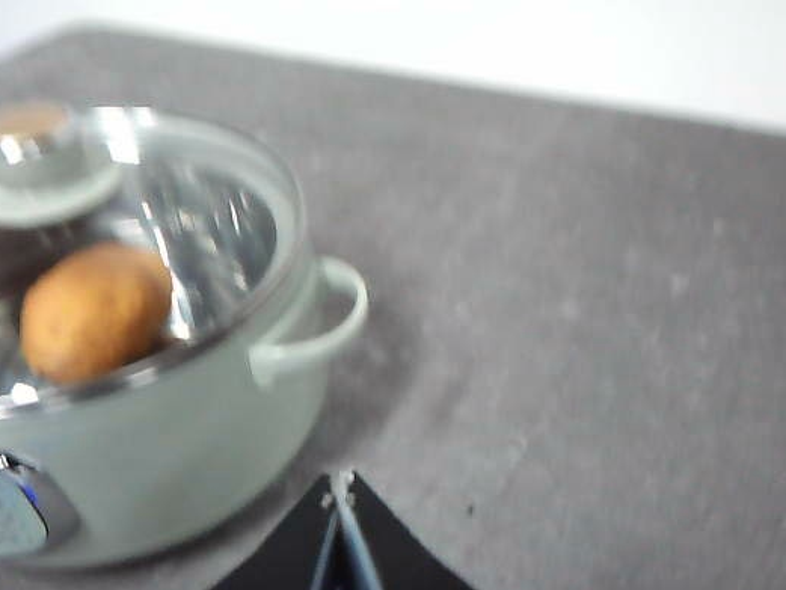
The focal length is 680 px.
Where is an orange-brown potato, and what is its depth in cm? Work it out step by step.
Pixel: (94, 313)
Edges: (22, 347), (170, 273)
Size in the image = √((170 - 22)² + (347 - 273)²) = 165 px
Real size ≈ 8.8 cm
Depth = focal length × real size / size in the image = 680 × 8.8 / 165 = 36.3 cm
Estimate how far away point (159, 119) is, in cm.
39.8
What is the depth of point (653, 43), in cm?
64.8
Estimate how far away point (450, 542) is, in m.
0.356
